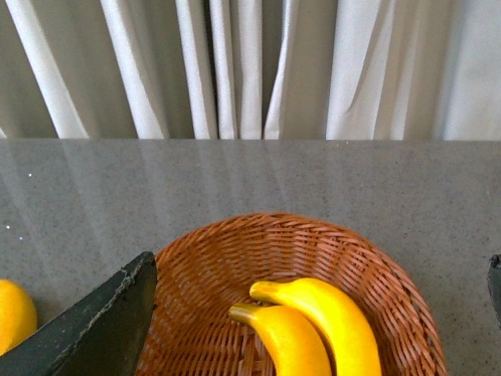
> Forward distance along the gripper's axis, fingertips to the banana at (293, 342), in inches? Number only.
4.4
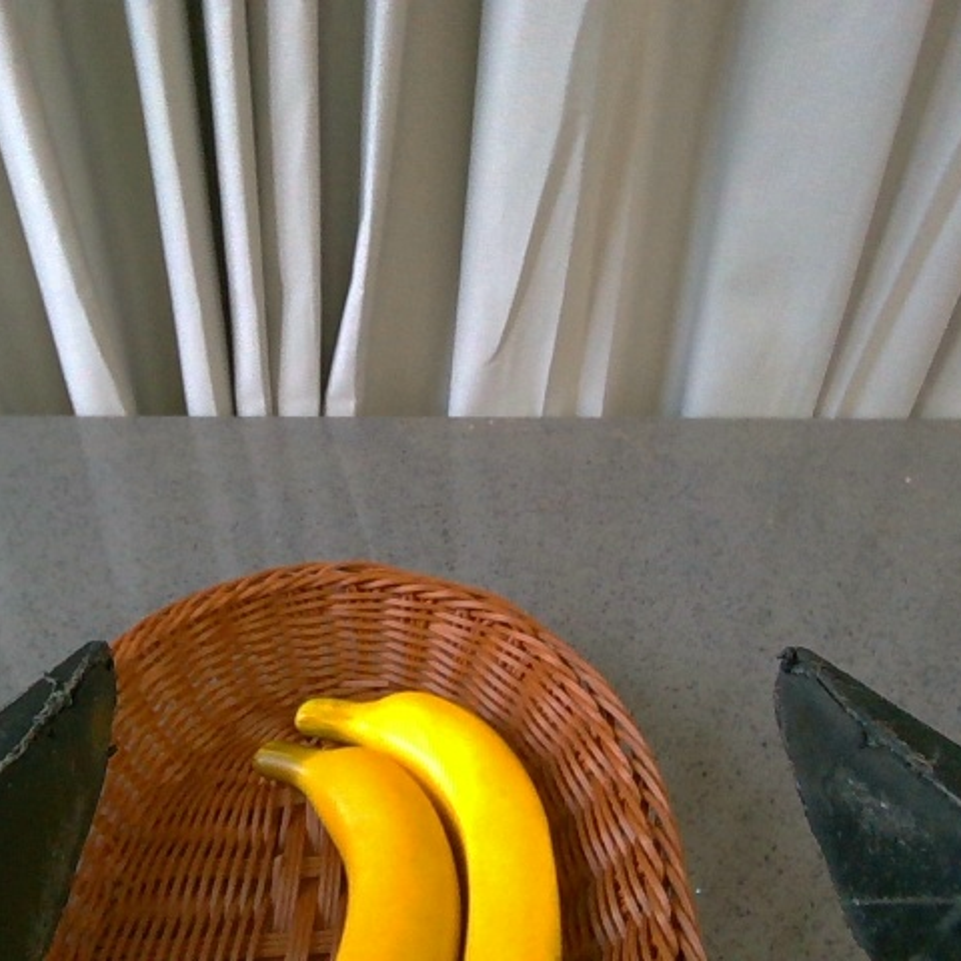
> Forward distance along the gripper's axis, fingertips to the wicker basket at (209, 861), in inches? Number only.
4.7
